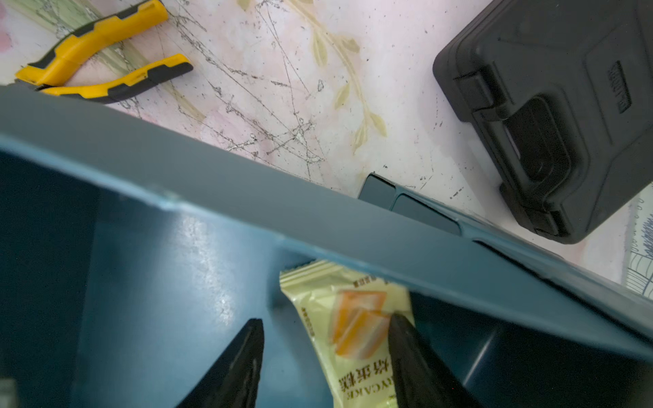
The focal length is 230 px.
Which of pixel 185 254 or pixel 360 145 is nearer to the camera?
pixel 185 254

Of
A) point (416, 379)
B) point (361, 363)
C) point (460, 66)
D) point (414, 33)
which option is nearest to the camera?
point (416, 379)

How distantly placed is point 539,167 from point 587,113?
59mm

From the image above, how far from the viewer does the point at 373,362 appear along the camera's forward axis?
98mm

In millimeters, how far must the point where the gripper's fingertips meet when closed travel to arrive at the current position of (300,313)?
12

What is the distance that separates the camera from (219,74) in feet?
0.69

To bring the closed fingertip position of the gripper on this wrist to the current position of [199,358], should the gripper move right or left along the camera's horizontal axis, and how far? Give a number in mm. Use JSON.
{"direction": "left", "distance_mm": 62}

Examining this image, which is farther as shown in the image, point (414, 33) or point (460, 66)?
point (414, 33)

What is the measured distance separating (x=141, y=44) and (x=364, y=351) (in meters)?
0.27

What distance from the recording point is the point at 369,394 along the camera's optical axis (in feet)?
0.33

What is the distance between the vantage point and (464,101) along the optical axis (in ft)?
0.70

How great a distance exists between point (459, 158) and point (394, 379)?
9.56 inches

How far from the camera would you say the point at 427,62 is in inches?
9.08

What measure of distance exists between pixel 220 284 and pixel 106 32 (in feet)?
0.70

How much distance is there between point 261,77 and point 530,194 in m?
0.29

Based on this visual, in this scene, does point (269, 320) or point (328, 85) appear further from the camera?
point (328, 85)

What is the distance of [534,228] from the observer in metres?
0.26

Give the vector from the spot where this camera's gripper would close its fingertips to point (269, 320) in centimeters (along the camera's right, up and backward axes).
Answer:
(-2.7, -0.3, -1.5)

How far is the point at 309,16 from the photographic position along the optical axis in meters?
0.21

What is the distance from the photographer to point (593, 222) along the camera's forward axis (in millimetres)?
228

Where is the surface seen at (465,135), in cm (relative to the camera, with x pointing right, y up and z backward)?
(15.9, 6.9, -25.6)

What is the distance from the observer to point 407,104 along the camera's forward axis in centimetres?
23.9

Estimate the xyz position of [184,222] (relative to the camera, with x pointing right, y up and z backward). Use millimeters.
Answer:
(-59, -9, -97)

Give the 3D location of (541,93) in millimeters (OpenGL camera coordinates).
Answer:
(182, 83, -190)

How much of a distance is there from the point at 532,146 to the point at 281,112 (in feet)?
0.86

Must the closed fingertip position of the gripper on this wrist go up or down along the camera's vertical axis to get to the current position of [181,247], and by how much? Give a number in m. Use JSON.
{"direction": "up", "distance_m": 0.032}

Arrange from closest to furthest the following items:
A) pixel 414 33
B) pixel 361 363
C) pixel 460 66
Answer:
pixel 361 363 < pixel 460 66 < pixel 414 33
